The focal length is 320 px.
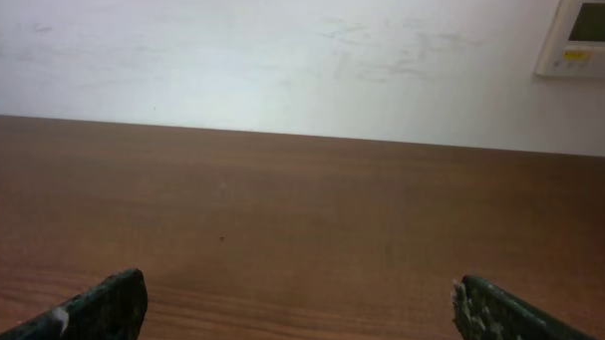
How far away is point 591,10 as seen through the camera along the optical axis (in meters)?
0.480

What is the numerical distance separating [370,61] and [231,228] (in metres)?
0.367

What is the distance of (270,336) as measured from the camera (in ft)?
0.871

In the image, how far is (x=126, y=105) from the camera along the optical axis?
0.639 m

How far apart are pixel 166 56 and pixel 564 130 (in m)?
0.733

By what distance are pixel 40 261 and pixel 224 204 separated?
197 mm

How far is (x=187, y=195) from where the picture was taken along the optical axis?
437 mm

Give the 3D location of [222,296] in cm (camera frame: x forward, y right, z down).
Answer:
(29.8, -7.4, 11.7)

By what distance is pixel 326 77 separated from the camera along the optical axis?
0.574 meters

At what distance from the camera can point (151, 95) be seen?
24.56 inches

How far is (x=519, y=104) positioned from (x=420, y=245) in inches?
14.83

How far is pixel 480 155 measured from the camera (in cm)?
58.5

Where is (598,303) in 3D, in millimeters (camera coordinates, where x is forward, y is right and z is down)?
(304, 282, 127)

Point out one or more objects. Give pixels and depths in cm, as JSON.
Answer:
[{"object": "wall thermostat", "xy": [591, 32], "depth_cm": 49.3}]

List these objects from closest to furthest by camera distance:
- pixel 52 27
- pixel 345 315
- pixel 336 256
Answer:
pixel 345 315
pixel 336 256
pixel 52 27

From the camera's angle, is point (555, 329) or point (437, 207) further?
point (437, 207)

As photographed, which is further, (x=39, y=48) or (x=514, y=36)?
(x=39, y=48)

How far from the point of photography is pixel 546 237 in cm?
38.5
